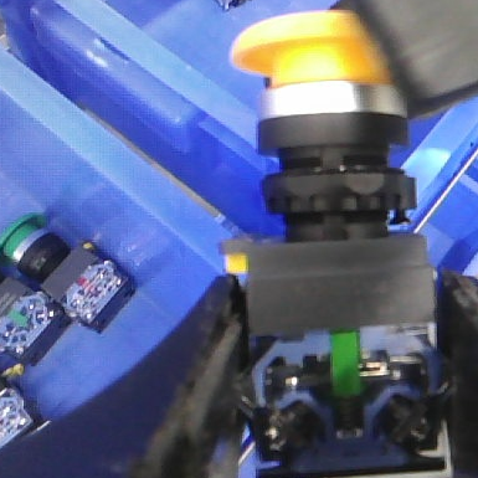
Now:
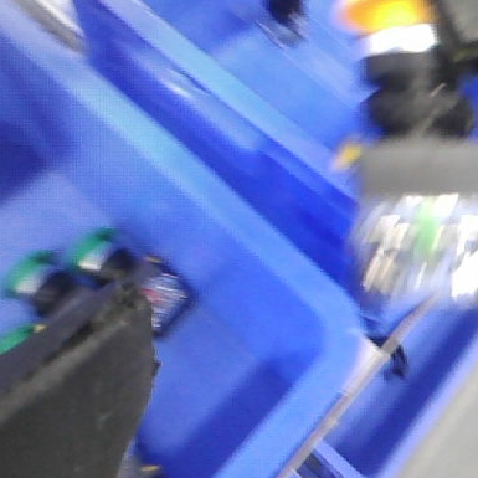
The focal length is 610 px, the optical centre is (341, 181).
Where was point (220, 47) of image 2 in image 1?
[159, 10]
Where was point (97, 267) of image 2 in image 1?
[25, 257]
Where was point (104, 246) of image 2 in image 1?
[32, 234]
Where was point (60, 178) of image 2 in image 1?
out of view
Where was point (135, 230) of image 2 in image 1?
[70, 214]
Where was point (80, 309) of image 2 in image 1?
on the gripper
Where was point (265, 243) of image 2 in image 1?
[196, 232]
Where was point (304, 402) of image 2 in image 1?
hidden
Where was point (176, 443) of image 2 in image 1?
hidden
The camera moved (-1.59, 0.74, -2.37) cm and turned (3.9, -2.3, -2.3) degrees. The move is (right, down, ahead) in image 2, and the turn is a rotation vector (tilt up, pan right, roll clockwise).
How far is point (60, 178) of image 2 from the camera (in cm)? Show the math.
Match in image 1: out of view, so can't triangulate
Depth ≈ 44.9 cm
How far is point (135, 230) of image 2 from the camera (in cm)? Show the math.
Match in image 1: (70, 214)
Lens distortion: small
Without the rotation = (70, 214) rotated by (-3.9, 2.3, 2.3) degrees = (96, 245)
Parallax in x = 96 - 135 = -39 px
Pixels from centre = 96 - 341 = -245 px
Depth = (focal length · move right - pixels from centre · move ahead) / parallax = (610 · (-1.59) - (-245) · (-2.37)) / (-39) = (-969.9 - 580.65) / (-39) = -1550.55 / (-39) = 39.8 cm
